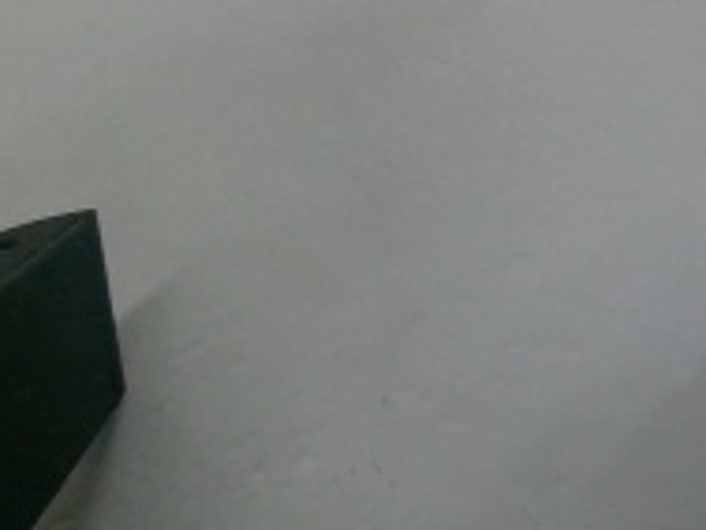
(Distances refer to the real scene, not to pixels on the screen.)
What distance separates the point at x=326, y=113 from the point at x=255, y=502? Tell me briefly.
I'd say 0.053 meters.
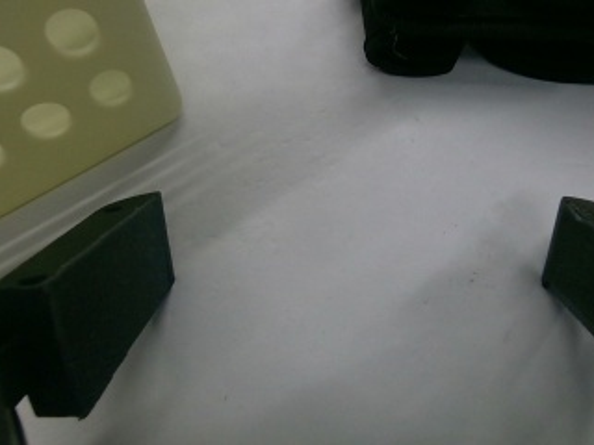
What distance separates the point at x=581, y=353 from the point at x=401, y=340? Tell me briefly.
I'd say 0.041 meters.
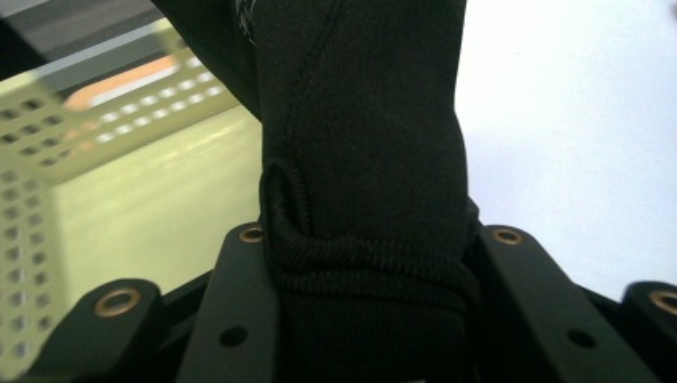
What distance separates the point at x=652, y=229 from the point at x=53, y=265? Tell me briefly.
I'd say 0.407 meters.
